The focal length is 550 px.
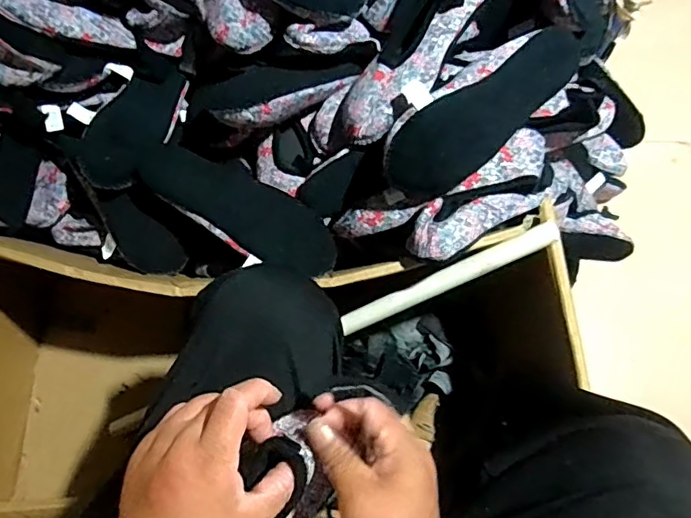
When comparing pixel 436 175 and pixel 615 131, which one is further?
pixel 615 131

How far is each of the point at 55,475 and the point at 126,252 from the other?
0.37m

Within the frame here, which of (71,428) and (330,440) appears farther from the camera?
(71,428)

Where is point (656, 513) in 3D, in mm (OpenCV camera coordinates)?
(217, 178, 401)

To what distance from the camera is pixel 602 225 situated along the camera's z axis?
0.77m

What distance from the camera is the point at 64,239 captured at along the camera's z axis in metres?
0.72

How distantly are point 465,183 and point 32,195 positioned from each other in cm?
56.8

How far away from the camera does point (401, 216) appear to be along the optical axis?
2.133 feet

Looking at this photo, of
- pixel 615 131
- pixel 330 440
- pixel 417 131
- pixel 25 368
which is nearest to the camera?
pixel 330 440

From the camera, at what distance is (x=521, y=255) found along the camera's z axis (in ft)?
2.06

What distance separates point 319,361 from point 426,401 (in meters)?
0.38

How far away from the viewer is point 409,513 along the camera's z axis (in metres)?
0.32

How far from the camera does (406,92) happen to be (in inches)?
24.05

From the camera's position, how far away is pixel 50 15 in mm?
630

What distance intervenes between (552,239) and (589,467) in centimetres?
27.3

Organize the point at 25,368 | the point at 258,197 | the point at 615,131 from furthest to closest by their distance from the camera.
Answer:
the point at 615,131, the point at 25,368, the point at 258,197

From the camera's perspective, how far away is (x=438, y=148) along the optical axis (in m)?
0.60

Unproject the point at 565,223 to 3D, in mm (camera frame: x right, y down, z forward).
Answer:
(298, -48, 771)

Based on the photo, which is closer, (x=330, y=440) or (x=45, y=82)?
(x=330, y=440)

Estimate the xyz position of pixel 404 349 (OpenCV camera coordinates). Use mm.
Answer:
(84, 130, 800)

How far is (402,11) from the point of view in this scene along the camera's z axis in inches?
26.14

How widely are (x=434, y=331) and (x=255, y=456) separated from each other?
1.645 feet

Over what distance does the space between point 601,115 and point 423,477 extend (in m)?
0.52
